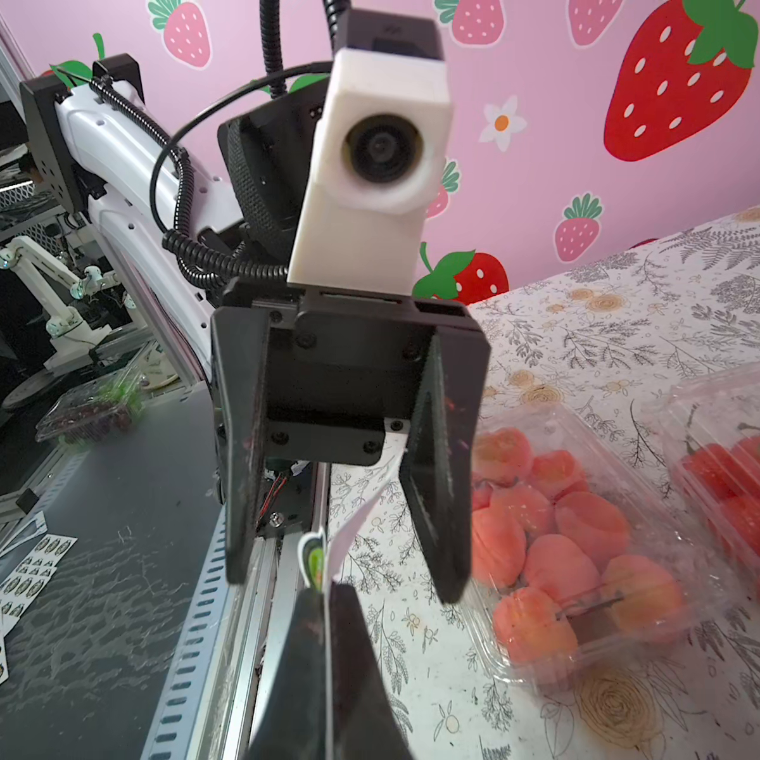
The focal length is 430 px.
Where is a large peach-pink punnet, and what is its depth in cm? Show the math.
Position in the image: (572, 546)
Edge pixels: (547, 594), (576, 545)
Size in pixels = sqrt((576 - 547)^2 + (594 - 545)^2) = 57 px
Physical size: about 3.6 cm
Depth = focal length * physical size / size in pixels = 430 * 3.6 / 57 = 27.2 cm
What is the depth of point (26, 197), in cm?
83.9
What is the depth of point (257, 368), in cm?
13.4
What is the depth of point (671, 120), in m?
0.59
